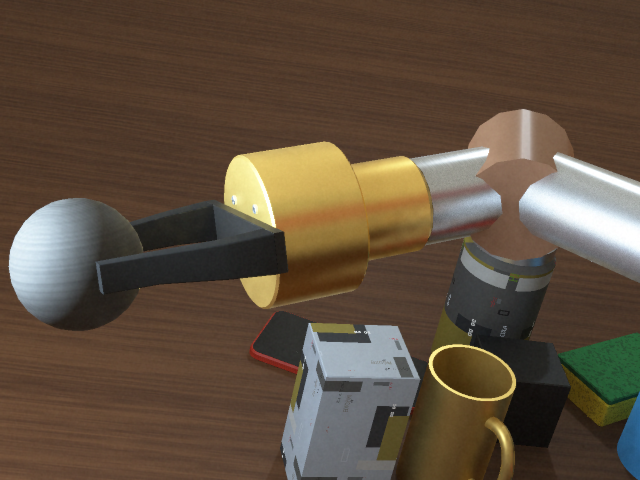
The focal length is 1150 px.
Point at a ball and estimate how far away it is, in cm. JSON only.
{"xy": [69, 263], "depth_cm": 54.7}
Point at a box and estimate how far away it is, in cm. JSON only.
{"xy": [349, 403], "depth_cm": 83.1}
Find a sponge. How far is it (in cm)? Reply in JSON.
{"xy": [604, 378], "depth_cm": 104.6}
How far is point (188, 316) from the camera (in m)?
1.060
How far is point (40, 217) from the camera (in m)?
0.560
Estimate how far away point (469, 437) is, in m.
0.868
